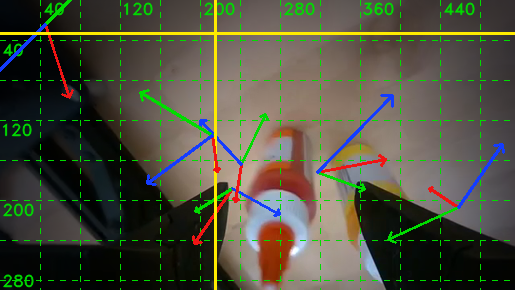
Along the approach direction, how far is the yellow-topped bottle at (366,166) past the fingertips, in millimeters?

49 mm.

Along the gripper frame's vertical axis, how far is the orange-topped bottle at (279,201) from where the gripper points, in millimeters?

Down 4 mm.

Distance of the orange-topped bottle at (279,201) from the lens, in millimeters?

111 mm.

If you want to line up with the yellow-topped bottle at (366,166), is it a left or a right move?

Right.

